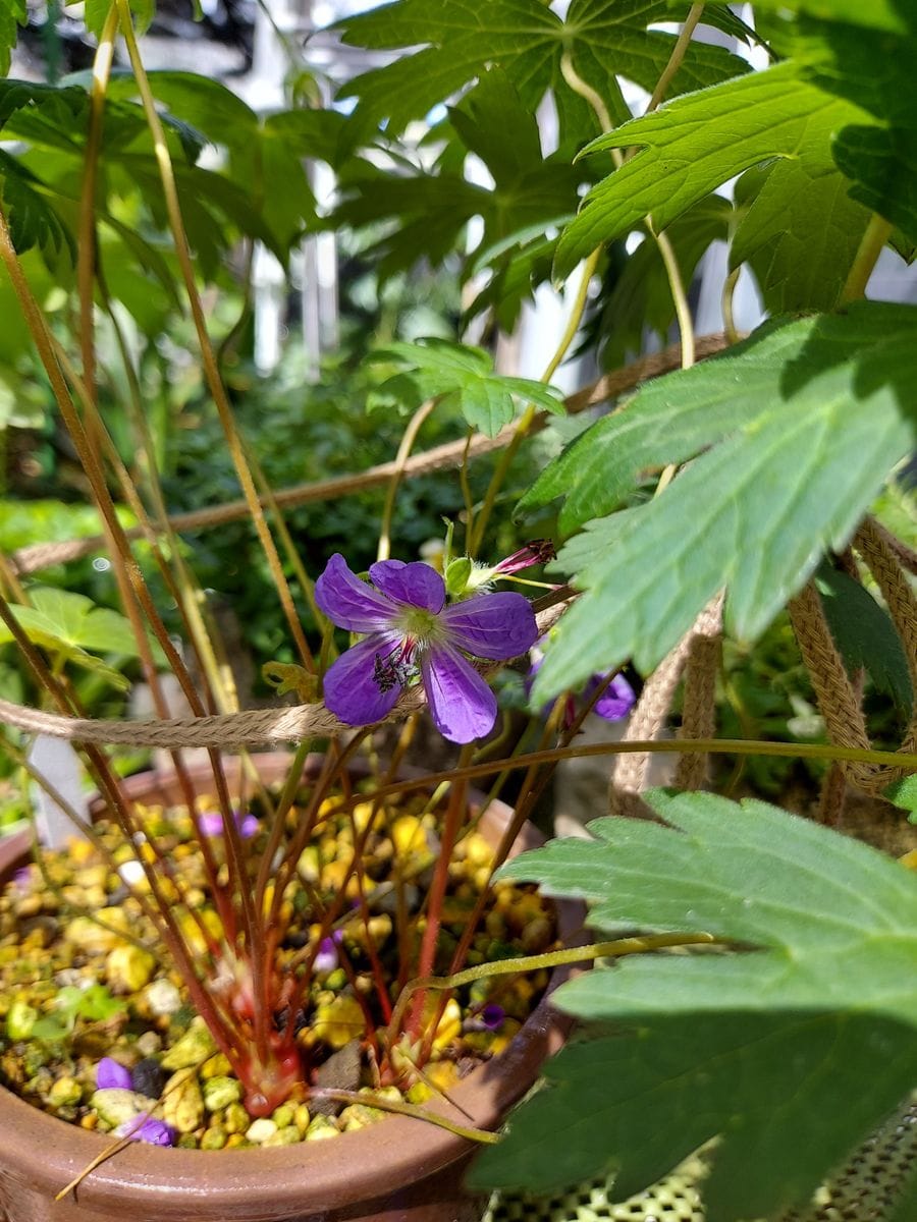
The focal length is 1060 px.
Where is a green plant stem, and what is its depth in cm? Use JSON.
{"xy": [544, 963], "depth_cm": 15.5}
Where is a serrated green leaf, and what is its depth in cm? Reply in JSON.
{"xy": [702, 152], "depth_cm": 14.6}
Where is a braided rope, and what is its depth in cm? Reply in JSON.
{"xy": [381, 469], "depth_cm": 24.2}
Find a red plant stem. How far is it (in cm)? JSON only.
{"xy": [439, 891], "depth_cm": 19.6}
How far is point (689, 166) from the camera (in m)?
0.148
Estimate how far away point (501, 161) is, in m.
0.220
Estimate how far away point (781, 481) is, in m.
0.114
